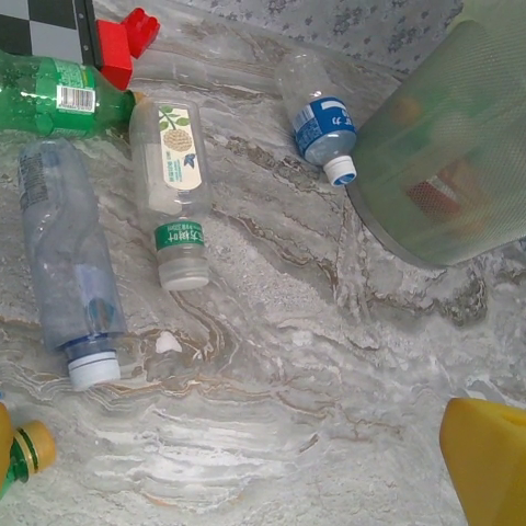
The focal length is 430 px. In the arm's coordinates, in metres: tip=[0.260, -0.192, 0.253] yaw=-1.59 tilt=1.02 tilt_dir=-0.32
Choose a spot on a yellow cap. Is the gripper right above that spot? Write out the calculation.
Yellow cap: at (33, 437)
Spot straight below the gripper: (64, 473)
Offset right in the picture ≈ -0.024 m
Offset up in the picture ≈ 0.017 m
Picture right, in the arm's axes = (cos(yaw), sin(yaw)) = (cos(-1.59), sin(-1.59)) = (-0.019, -1.000)
Picture up, in the arm's axes = (-sin(yaw), cos(yaw)) = (1.000, -0.019)
Move = offset right × picture right + offset up × picture up = -0.024 × (-0.019, -1.000) + 0.017 × (1.000, -0.019) = (0.017, 0.024) m
Goal = tip + move = (0.260, -0.192) + (0.017, 0.024) = (0.277, -0.168) m
Length of the move = √(0.017² + 0.024²) = 0.029 m
Lined up (within 0.02 m)? 0.029 ≥ 0.02, so no
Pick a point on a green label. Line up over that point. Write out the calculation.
Green label: at (182, 232)
Spot straight below the gripper: (64, 473)
Offset right in the picture ≈ 0.055 m
Offset up in the picture ≈ 0.173 m
Picture right, in the arm's axes = (cos(yaw), sin(yaw)) = (cos(-1.59), sin(-1.59)) = (-0.019, -1.000)
Picture up, in the arm's axes = (-sin(yaw), cos(yaw)) = (1.000, -0.019)
Move = offset right × picture right + offset up × picture up = 0.055 × (-0.019, -1.000) + 0.173 × (1.000, -0.019) = (0.172, -0.058) m
Goal = tip + move = (0.260, -0.192) + (0.172, -0.058) = (0.432, -0.250) m
Length of the move = √(0.172² + (-0.058)²) = 0.182 m
Lined up before the move (within 0.02 m)? 0.182 ≥ 0.02, so no
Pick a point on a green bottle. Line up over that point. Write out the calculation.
Green bottle: at (43, 95)
Spot straight below the gripper: (64, 473)
Offset right in the picture ≈ -0.069 m
Offset up in the picture ≈ 0.256 m
Picture right, in the arm's axes = (cos(yaw), sin(yaw)) = (cos(-1.59), sin(-1.59)) = (-0.019, -1.000)
Picture up, in the arm's axes = (-sin(yaw), cos(yaw)) = (1.000, -0.019)
Move = offset right × picture right + offset up × picture up = -0.069 × (-0.019, -1.000) + 0.256 × (1.000, -0.019) = (0.257, 0.064) m
Goal = tip + move = (0.260, -0.192) + (0.257, 0.064) = (0.517, -0.128) m
Length of the move = √(0.257² + 0.064²) = 0.265 m
Lined up before the move (within 0.02 m)? 0.265 ≥ 0.02, so no
